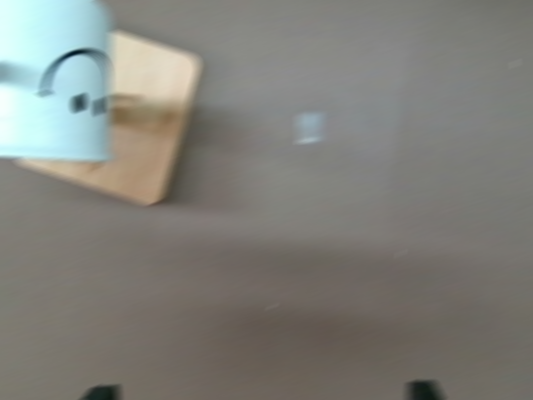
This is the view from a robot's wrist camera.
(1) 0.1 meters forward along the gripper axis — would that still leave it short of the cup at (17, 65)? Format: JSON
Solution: {"estimate": false}
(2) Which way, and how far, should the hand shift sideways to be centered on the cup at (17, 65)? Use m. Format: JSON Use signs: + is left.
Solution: {"left_m": 0.120}
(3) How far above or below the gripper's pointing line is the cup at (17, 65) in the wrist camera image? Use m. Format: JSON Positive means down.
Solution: {"down_m": -0.123}
